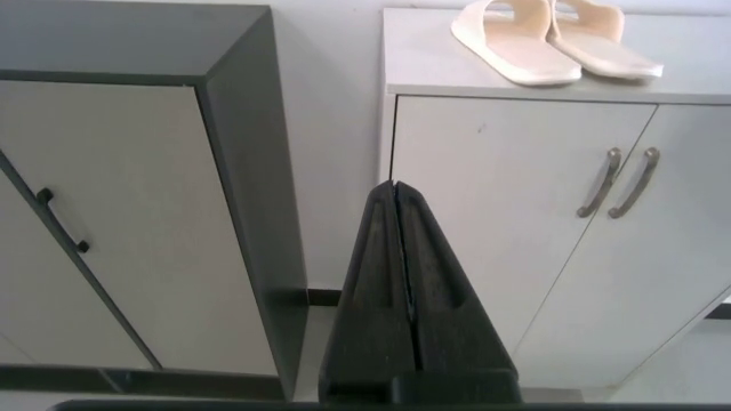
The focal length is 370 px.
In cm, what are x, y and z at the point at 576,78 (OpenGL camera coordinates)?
(17.8, 11.2, -31.4)

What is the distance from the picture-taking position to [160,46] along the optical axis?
39.6cm

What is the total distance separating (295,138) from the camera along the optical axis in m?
0.663

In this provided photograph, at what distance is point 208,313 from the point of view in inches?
22.90

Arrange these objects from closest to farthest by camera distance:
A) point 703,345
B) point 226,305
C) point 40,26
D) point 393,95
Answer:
point 393,95 → point 40,26 → point 226,305 → point 703,345

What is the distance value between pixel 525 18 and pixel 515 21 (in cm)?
1.5

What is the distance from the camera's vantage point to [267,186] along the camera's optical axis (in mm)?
562

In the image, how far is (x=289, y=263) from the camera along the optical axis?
72.6cm

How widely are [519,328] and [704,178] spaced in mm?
315

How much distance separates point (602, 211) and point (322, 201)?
19.35 inches

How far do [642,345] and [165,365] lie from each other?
84.3cm

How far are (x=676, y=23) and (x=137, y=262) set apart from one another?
764 mm

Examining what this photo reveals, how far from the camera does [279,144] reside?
0.614 meters

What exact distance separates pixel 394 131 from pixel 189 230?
0.953ft

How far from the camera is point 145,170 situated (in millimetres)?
409

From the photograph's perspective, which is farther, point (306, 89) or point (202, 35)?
point (306, 89)

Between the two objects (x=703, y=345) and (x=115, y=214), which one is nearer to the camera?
(x=115, y=214)

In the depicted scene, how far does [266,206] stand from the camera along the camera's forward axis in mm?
562

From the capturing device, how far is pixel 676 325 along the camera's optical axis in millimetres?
575

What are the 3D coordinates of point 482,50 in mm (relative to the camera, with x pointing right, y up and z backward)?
(115, 157, -365)

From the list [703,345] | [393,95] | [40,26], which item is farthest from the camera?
[703,345]

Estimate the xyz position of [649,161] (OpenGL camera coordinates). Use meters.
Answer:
(0.275, 0.047, -0.359)

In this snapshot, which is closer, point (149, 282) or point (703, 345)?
point (149, 282)
